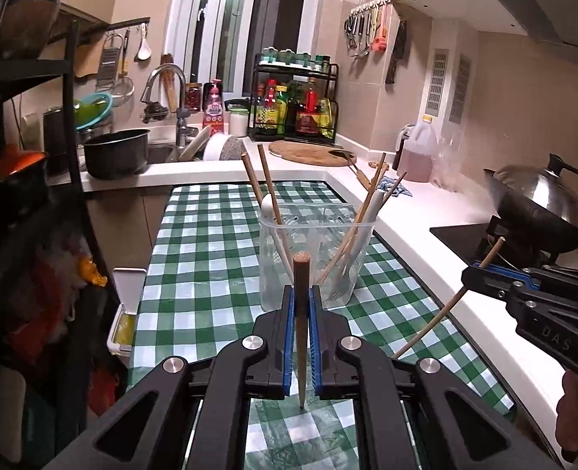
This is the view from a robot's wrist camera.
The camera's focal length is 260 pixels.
| the spot at pixel (315, 118) z-depth | 43 inches |
| the spot at pixel (446, 132) camera distance | 31 inches |
| the spot at pixel (292, 77) distance to camera | 43 inches |
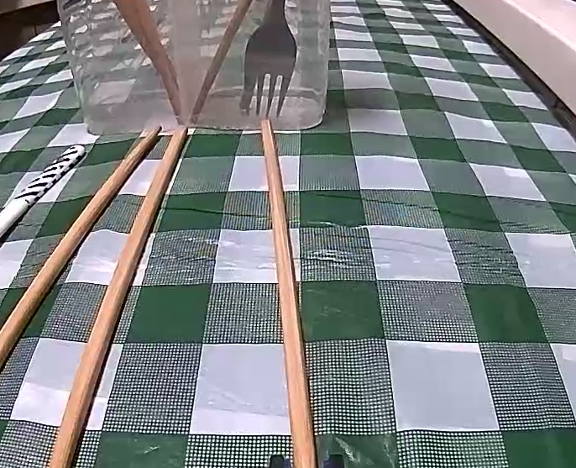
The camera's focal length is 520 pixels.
| the spot at pixel (254, 423) z-depth | 5 inches |
| the spot at pixel (295, 227) camera distance | 8 inches |
| the spot at pixel (282, 7) distance to camera | 9 inches |
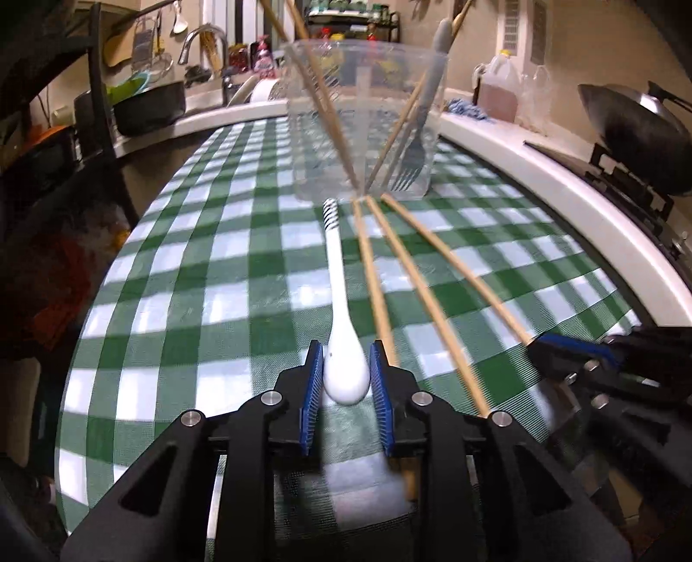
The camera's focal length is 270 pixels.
| the spot at pixel (302, 348) z-depth | 5 inches |
| the spot at pixel (158, 379) camera distance | 4 inches |
| the spot at pixel (523, 370) distance to camera | 5 inches |
